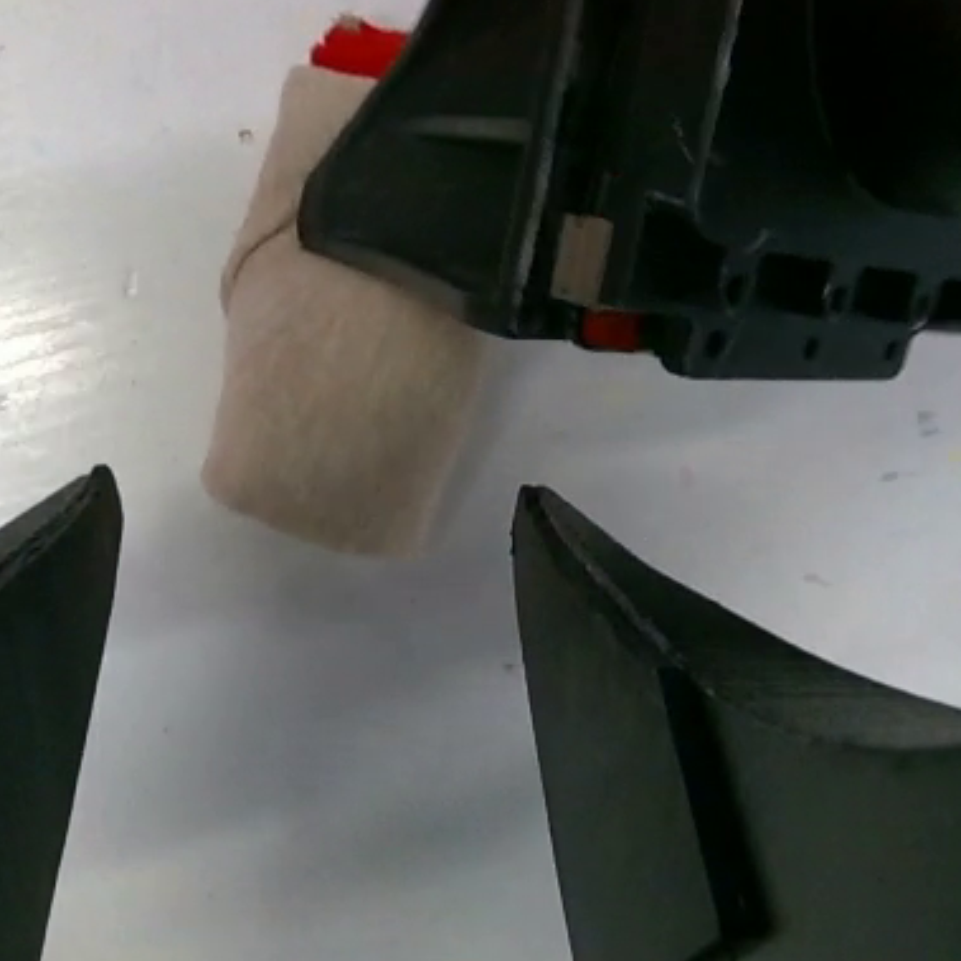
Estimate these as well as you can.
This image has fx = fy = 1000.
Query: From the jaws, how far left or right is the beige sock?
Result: right: 5 mm
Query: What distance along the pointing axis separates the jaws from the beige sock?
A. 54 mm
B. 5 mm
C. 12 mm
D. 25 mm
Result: D.
